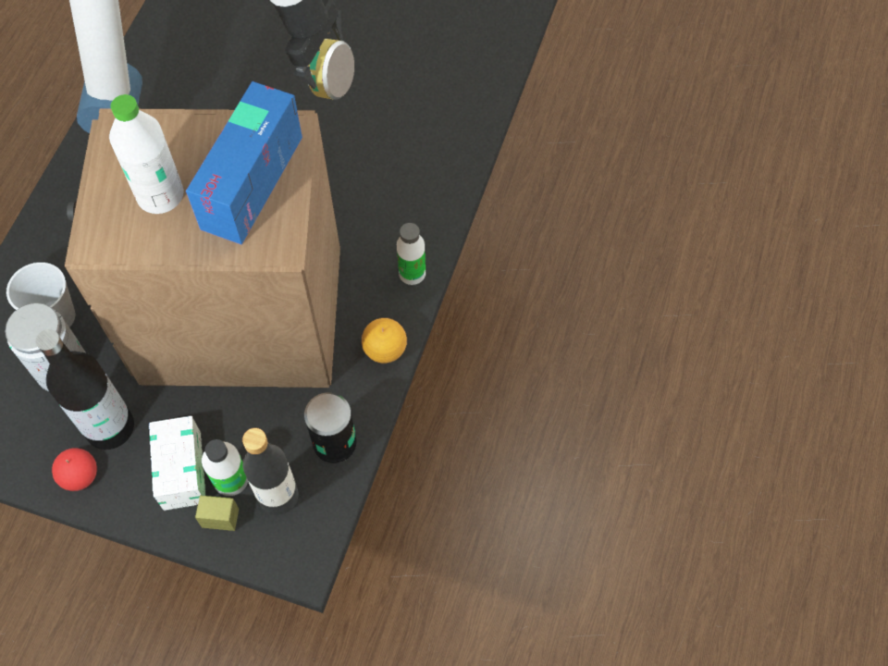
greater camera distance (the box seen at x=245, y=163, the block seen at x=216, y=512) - The block
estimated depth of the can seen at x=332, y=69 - 1.66 meters
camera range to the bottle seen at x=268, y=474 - 1.55 meters
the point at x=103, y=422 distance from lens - 1.65 meters
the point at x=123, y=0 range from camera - 2.99 meters
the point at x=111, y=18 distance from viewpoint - 1.59 meters
